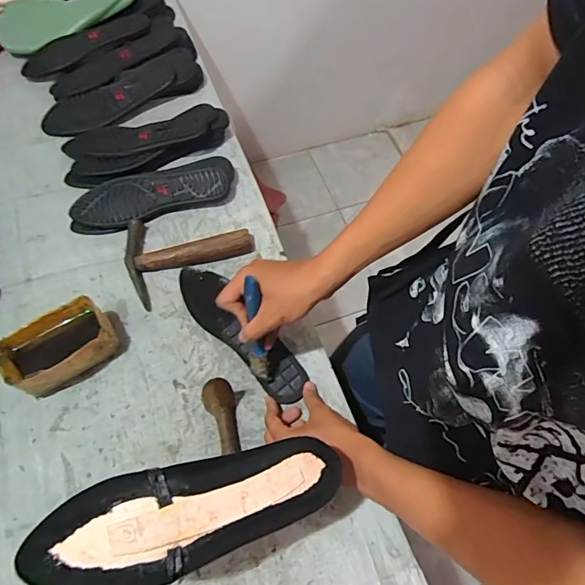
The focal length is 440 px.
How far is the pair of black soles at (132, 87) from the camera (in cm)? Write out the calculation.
Edge pixels: (45, 133), (198, 64)
True size ≈ 29.2 cm
Apparent size = sqrt((198 - 45)^2 + (133 - 64)^2) = 168 px
Depth = focal length * true size / apparent size = 440 * 29.2 / 168 = 76.5 cm
